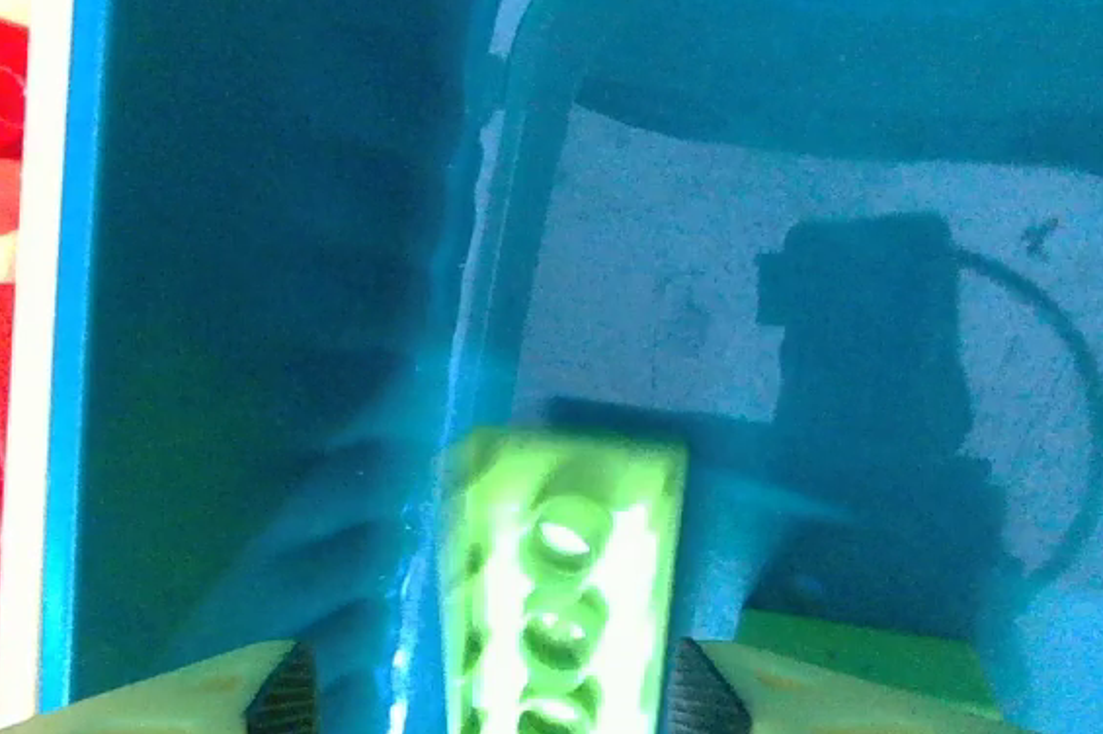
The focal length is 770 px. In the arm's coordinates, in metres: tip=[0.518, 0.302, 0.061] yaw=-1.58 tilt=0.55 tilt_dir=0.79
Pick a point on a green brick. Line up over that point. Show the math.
Green brick: at (561, 631)
Spot straight below the gripper: (553, 616)
Gap right in the picture ≈ 0.000 m
Gap up in the picture ≈ -0.004 m
Picture right, in the arm's axes = (cos(yaw), sin(yaw)) = (cos(-1.58), sin(-1.58)) = (-0.009, -1.000)
Picture up, in the arm's axes = (-sin(yaw), cos(yaw)) = (1.000, -0.009)
Move = gap right · picture right + gap up · picture up = 0.000 · (-0.009, -1.000) + (-0.004) · (1.000, -0.009) = (-0.004, 0.000) m
New position = tip + move = (0.518, 0.302) + (-0.004, 0.000) = (0.514, 0.302) m
Length of the move = √((-0.004)² + 0.000²) = 0.004 m
Lined up to begin with (within 0.02 m)? 0.004 < 0.02, so yes
